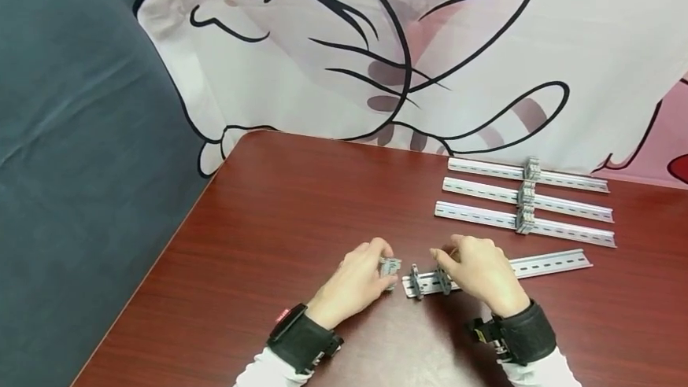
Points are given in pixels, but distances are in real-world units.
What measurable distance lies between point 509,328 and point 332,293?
19.2 cm

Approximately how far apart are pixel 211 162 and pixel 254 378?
1.387 ft

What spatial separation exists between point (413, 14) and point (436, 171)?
29.9cm

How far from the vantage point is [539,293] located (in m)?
0.53

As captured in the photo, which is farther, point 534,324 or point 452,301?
point 452,301

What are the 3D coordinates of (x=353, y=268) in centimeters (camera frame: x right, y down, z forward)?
(1.2, 9.9, 44.2)

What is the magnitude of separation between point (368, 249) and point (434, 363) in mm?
184

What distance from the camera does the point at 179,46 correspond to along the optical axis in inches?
22.66

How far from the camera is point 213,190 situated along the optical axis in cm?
68.5

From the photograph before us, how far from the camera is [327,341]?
1.290 feet

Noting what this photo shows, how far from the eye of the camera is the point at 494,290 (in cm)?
38.0

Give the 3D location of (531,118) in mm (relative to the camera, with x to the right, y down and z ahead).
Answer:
(319, -141, 621)

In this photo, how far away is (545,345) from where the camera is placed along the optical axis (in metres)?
0.35

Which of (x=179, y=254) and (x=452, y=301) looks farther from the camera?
(x=179, y=254)

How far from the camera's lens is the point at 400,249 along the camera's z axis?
0.58 metres

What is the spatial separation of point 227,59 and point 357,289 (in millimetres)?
473

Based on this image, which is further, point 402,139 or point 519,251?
point 402,139

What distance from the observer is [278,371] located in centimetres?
37.7

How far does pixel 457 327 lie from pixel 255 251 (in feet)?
1.05

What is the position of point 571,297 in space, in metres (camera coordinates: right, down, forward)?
(0.336, 0.170, 0.515)

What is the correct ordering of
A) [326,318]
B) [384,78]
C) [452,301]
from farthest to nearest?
[384,78]
[452,301]
[326,318]

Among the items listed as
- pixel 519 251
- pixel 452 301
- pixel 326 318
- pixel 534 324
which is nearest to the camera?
pixel 534 324

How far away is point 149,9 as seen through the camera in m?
0.51
